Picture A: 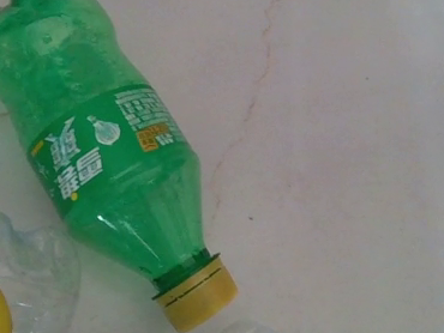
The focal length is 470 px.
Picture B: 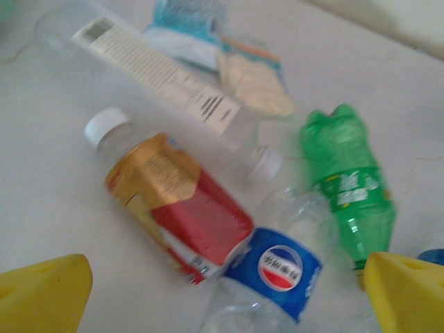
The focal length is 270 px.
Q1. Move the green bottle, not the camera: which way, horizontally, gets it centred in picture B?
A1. left

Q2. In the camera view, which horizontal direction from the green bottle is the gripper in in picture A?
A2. right

